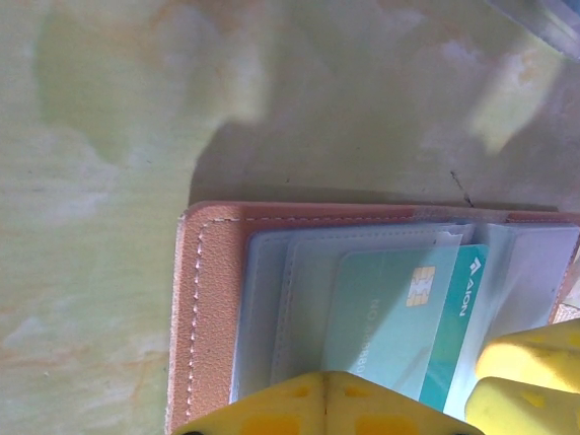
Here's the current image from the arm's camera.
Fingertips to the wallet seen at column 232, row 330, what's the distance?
1.1 in
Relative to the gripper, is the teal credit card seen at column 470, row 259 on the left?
No
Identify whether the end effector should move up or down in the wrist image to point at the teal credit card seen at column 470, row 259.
Up
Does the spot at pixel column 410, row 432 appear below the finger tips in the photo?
Yes
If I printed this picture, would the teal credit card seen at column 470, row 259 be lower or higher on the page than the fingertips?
Higher
